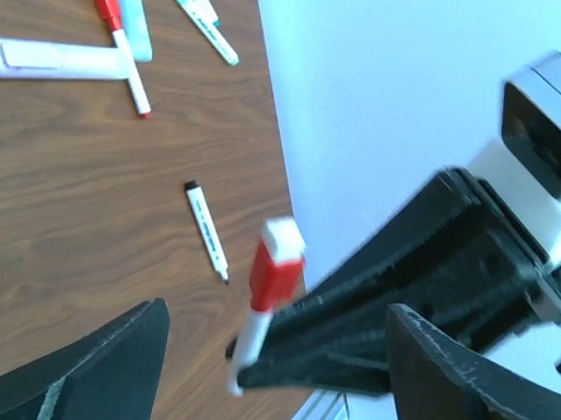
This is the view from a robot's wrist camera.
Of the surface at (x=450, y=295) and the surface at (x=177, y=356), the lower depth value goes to the surface at (x=450, y=295).
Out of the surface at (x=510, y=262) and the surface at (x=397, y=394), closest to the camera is the surface at (x=397, y=394).
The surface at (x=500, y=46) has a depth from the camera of 58.3 cm.
